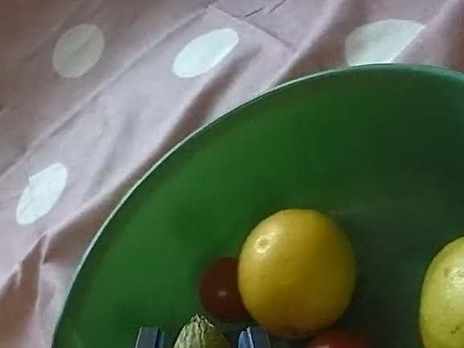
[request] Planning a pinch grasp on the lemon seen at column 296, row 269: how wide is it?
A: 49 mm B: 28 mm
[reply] A
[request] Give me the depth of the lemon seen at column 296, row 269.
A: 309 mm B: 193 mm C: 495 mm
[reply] B
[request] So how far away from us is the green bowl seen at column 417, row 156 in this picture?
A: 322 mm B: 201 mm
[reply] B
